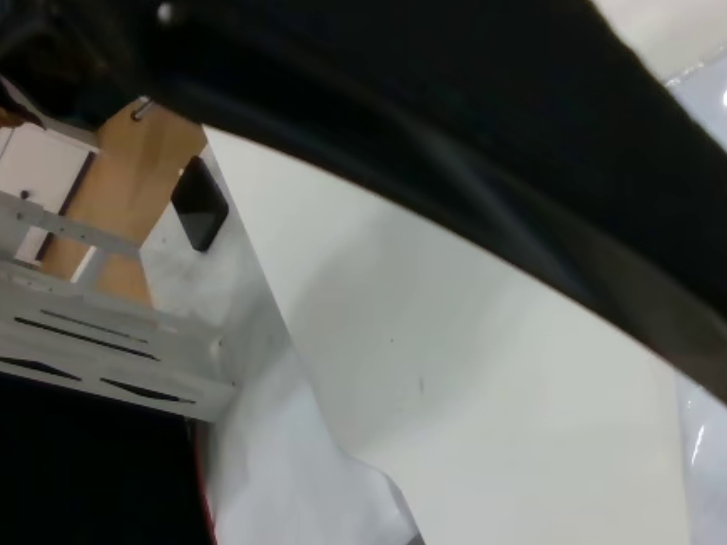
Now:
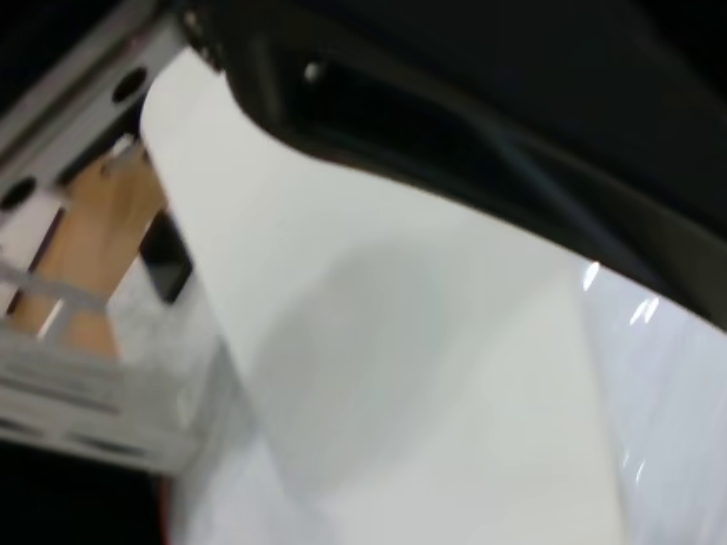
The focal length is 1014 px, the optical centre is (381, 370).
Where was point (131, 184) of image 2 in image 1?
[161, 130]
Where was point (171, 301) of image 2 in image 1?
[204, 249]
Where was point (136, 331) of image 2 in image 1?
[169, 278]
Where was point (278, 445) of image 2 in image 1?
[322, 394]
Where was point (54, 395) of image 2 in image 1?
[89, 341]
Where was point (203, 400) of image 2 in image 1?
[237, 347]
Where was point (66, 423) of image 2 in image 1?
[101, 369]
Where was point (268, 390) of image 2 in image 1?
[311, 337]
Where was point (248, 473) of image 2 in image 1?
[283, 421]
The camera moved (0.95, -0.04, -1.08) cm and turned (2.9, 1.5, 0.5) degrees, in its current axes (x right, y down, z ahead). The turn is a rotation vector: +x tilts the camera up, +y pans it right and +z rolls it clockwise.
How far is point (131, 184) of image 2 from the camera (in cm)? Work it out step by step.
Match in image 1: (161, 130)
Lens distortion: small
Corrected for the turn = (161, 130) rotated by (-2.9, -1.5, -0.5) degrees = (134, 184)
Disparity in x = 134 - 131 = 3 px, too small to triangulate
Estimated depth: about 277.3 cm
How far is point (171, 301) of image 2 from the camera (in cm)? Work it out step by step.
Match in image 1: (204, 249)
Lens distortion: small
Corrected for the turn = (204, 249) rotated by (-2.9, -1.5, -0.5) degrees = (177, 302)
Disparity in x = 177 - 171 = 6 px, too small to triangulate
Estimated depth: about 131.4 cm
